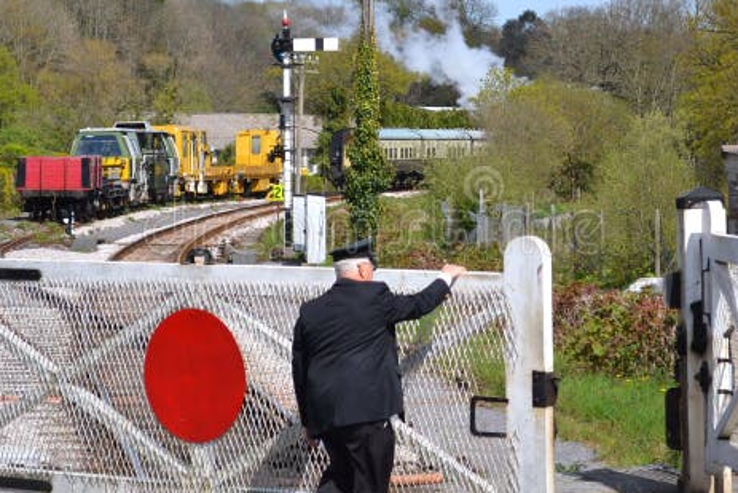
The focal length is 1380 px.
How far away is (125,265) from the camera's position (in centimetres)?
716

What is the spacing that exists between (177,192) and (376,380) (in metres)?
46.1

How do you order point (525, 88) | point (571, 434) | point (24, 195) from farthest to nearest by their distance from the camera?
point (525, 88)
point (24, 195)
point (571, 434)

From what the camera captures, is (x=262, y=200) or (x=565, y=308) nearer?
(x=565, y=308)

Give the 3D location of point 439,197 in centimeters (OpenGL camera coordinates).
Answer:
(169, 119, -3315)

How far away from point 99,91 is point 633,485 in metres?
61.4

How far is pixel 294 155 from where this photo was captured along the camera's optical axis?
93.5 ft

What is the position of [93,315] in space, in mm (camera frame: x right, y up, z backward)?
(-1446, -359, -7244)

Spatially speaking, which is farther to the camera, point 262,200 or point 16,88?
point 16,88

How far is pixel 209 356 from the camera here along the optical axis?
700 centimetres

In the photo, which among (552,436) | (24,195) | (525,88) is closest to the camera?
(552,436)

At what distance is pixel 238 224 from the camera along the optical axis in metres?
38.5

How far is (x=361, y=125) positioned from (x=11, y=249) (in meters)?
10.6

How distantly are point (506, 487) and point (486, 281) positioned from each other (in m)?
0.97

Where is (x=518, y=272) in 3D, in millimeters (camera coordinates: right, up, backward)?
(685, -116, -6283)

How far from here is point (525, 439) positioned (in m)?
6.34

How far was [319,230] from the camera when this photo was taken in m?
24.6

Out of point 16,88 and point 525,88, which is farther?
point 16,88

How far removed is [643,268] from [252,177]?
3258 cm

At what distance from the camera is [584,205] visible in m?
31.4

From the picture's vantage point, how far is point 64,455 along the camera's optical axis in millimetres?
7368

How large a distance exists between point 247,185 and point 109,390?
52126mm

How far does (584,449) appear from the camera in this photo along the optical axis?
9.84 m
